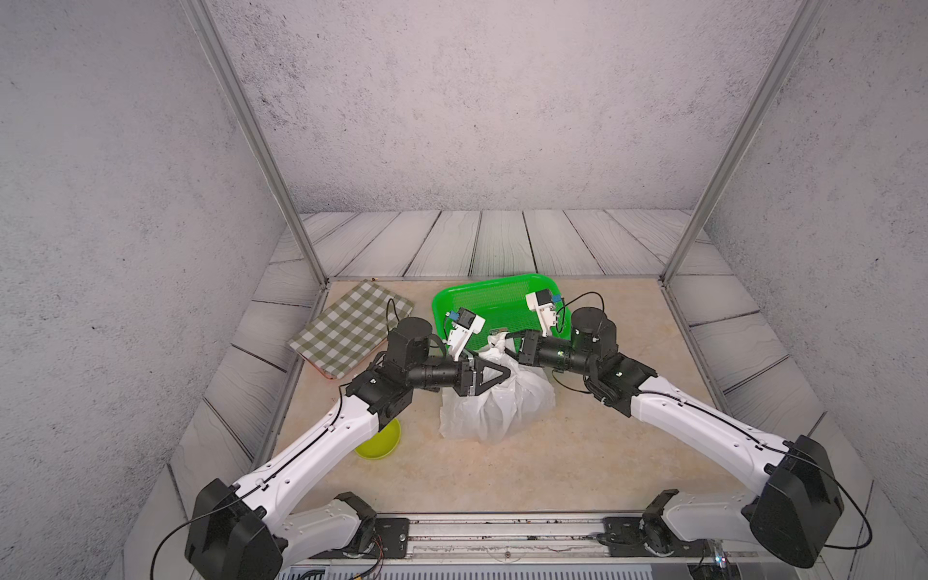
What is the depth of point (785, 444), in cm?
43.9
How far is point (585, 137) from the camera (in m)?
0.918
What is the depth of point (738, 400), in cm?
94.9
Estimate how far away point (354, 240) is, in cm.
116.3
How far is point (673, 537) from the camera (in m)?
0.632
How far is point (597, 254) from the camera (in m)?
1.214
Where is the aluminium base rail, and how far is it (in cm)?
(575, 539), 75.9 cm
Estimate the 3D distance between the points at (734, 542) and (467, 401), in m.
0.461
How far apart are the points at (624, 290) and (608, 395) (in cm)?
73.6
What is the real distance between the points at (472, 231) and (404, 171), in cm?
27.0
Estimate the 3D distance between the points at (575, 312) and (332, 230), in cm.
84.1
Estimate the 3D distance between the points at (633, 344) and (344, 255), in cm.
94.4
